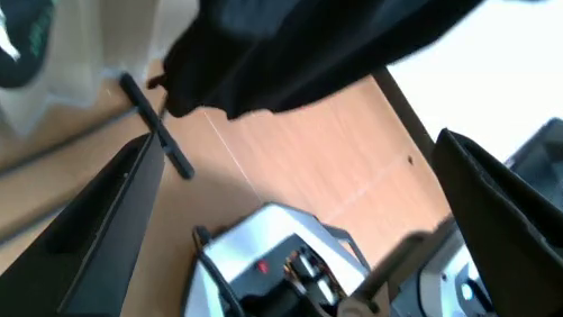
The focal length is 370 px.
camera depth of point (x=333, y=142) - 154.1 centimeters.
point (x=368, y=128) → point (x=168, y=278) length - 105.0 centimeters.
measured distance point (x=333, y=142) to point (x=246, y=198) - 47.5 centimeters.
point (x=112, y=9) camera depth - 84.7 centimeters.
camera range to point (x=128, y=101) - 119.0 centimeters.
